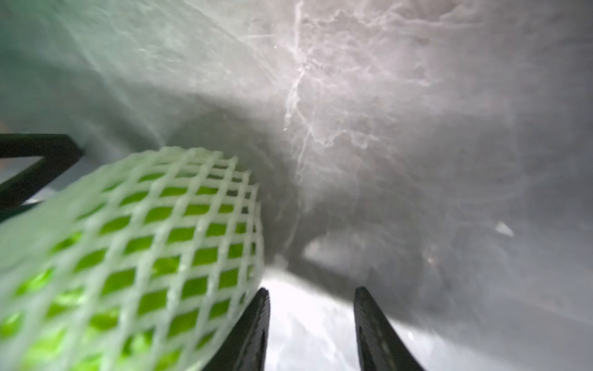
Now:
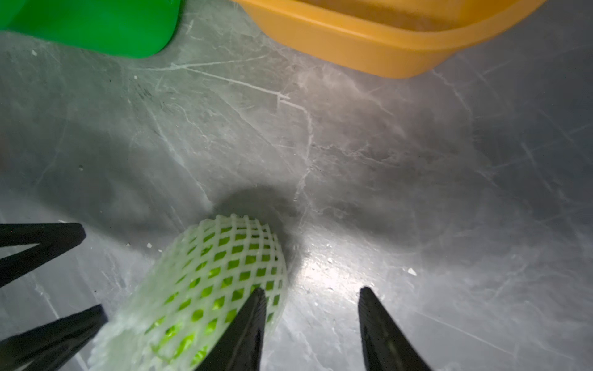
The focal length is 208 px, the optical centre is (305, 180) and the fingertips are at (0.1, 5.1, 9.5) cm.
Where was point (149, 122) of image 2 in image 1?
[71, 45]
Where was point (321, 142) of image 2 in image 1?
[319, 10]
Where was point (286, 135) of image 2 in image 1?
[257, 15]
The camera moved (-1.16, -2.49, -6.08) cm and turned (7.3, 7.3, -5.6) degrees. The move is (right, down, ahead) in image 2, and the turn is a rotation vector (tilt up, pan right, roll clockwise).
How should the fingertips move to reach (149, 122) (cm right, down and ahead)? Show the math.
Same point in image 1: (71, 45)
Lens distortion: small
With the camera's turn undone = (71, 45) rotated by (-7.3, -7.3, 5.6) degrees = (41, 38)
Shift in x = 41 - 149 = -108 px
Pixels from centre = 41 - 305 = -264 px
Depth = (focal length * move right - pixels from centre * move ahead) / shift = (208 * (-1.16) - (-264) * (-6.08)) / (-108) = (-241.28 - 1605.12) / (-108) = -1846.4 / (-108) = 17.1 cm
Right of the camera: about -12.9 cm
Down from the camera: about -4.5 cm
From the fingertips = (right, down, depth) - fingertips = (-12.9, -4.5, 17.1) - (0.1, 5.1, 9.5) = (-13.0, -9.6, 7.6) cm
Between the fingers? no
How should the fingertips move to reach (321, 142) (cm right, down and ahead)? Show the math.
Same point in image 1: (319, 10)
Lens distortion: small
With the camera's turn undone = (319, 10) rotated by (-7.3, -7.3, 5.6) degrees = (306, 52)
Shift in y = 52 - 142 = -90 px
Pixels from centre = 52 - 180 = -128 px
Depth = (focal length * move down - pixels from centre * move ahead) / shift = (208 * (-2.49) - (-128) * (-6.08)) / (-90) = (-517.92 - 778.24) / (-90) = -1296.16 / (-90) = 14.4 cm
Right of the camera = (x - centre x) * depth / focal length = (321 - 305) * 14.4 / 208 = 1.1 cm
Down from the camera = (y - centre y) * depth / focal length = (142 - 180) * 14.4 / 208 = -2.6 cm
From the fingertips = (right, down, depth) - fingertips = (1.1, -2.6, 14.4) - (0.1, 5.1, 9.5) = (1.0, -7.7, 4.9) cm
Between the fingers? no
